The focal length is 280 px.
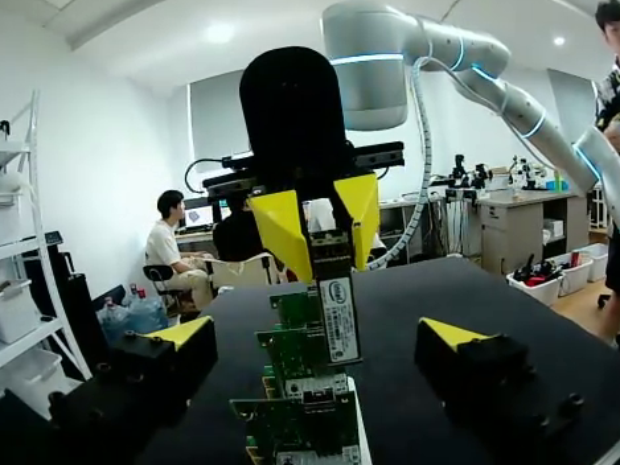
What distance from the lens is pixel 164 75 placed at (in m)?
2.54

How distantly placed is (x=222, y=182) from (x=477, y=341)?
0.564ft

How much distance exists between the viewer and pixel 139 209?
8.440 feet

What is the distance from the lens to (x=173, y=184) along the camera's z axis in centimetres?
326.8

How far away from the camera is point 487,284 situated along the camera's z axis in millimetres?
499

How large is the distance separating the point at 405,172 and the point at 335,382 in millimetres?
3062

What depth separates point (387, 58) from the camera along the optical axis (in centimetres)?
26.8

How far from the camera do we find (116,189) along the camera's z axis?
7.318 ft

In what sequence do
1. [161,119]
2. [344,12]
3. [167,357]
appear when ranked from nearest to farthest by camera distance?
[167,357] → [344,12] → [161,119]

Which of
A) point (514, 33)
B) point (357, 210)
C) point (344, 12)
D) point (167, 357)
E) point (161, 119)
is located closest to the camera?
point (167, 357)

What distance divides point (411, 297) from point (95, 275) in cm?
246.5

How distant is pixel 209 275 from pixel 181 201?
0.74 m

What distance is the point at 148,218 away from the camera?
9.003ft

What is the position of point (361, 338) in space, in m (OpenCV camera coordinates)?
(0.083, 0.174, 0.425)

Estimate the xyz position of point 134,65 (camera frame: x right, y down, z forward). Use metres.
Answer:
(-1.811, -1.676, 2.035)

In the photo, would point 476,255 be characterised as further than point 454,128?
No

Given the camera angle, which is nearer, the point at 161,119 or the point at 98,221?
the point at 98,221

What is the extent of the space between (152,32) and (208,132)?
61.95 inches

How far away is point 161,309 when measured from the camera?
176.7cm

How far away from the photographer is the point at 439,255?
8.919 feet

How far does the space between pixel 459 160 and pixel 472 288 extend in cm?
206.4

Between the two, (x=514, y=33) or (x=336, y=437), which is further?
(x=514, y=33)

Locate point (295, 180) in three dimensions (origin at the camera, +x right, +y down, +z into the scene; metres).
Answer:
(-0.010, -0.034, 0.181)
